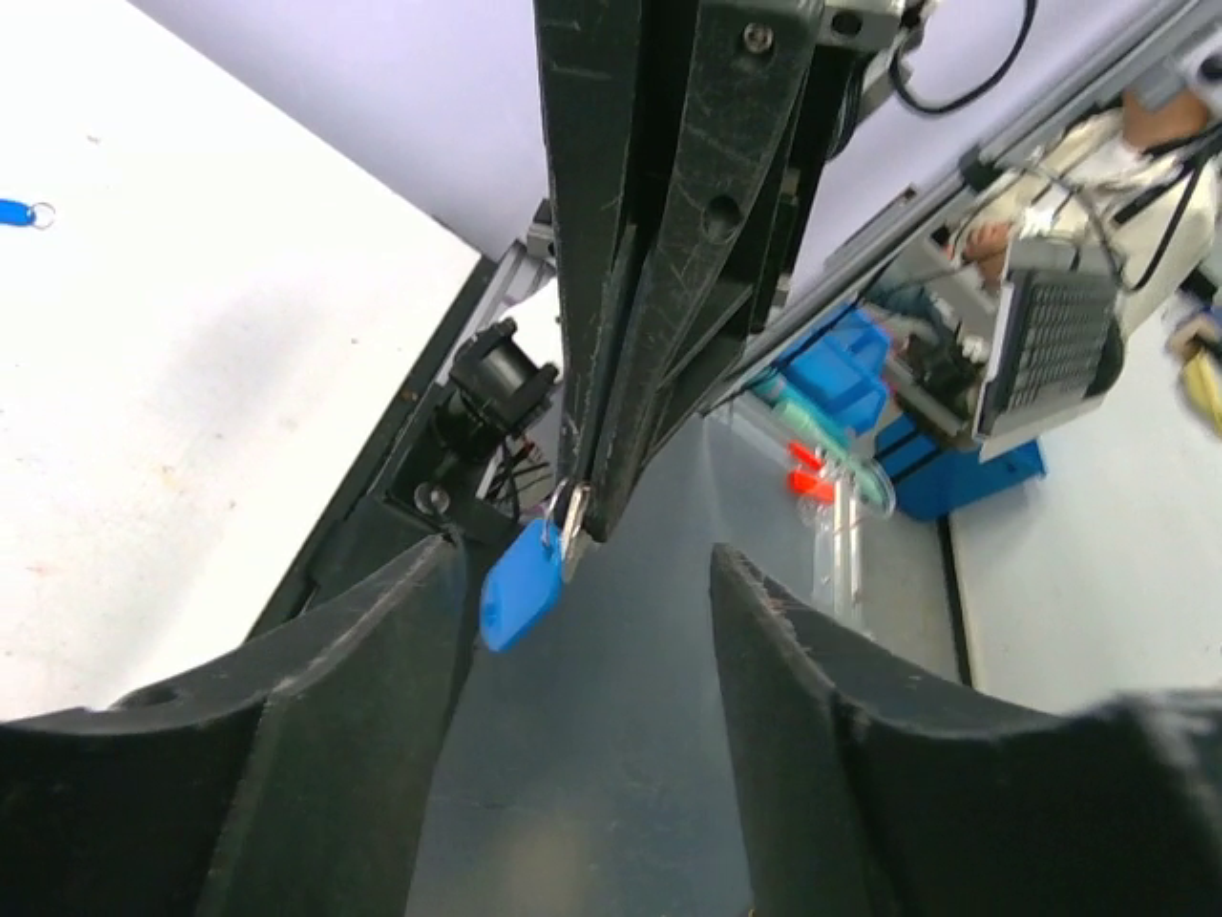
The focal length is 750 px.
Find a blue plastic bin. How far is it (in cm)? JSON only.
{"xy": [837, 373], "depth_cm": 109.9}
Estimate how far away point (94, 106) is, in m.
0.632
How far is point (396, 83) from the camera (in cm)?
77.0
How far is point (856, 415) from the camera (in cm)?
112.7
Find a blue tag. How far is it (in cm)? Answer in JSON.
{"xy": [524, 581], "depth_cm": 16.5}
